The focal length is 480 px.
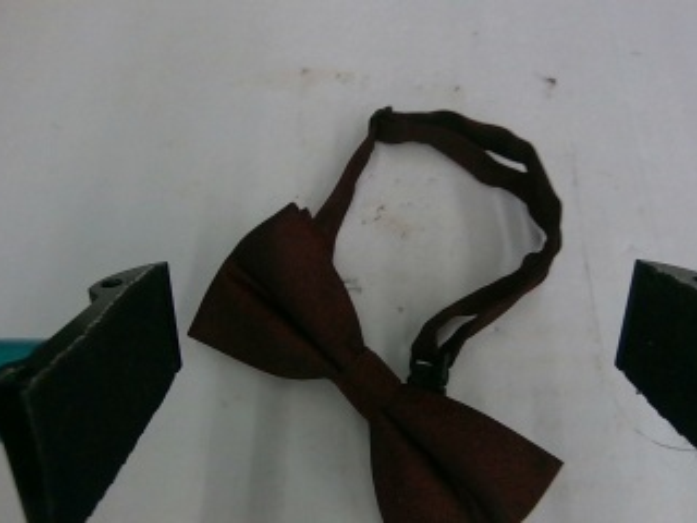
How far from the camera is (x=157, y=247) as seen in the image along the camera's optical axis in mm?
172

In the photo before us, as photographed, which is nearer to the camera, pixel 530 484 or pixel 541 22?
pixel 530 484

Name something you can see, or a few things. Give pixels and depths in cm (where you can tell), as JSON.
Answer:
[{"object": "dark red bow tie", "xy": [364, 378]}, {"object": "looped neck strap", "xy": [545, 212], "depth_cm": 19.1}]

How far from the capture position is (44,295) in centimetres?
16.1

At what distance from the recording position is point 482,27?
23.4 centimetres

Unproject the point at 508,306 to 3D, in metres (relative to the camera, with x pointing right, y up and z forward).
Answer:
(0.059, -0.017, 0.175)

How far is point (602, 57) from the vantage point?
240mm

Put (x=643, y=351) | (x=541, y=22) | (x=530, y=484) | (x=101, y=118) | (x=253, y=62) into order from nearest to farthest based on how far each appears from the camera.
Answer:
1. (x=643, y=351)
2. (x=530, y=484)
3. (x=101, y=118)
4. (x=253, y=62)
5. (x=541, y=22)

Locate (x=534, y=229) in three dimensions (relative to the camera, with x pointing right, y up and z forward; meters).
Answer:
(0.078, 0.013, 0.199)

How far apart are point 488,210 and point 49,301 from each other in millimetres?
169

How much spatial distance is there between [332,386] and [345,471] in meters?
0.028

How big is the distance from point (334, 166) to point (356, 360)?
85mm

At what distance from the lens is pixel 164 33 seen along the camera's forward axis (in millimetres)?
204

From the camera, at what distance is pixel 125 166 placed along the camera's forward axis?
181mm

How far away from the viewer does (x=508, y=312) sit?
184 millimetres

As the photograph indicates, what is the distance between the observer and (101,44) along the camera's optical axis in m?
0.197

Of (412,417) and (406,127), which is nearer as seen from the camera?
(412,417)

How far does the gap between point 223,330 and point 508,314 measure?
0.107 m
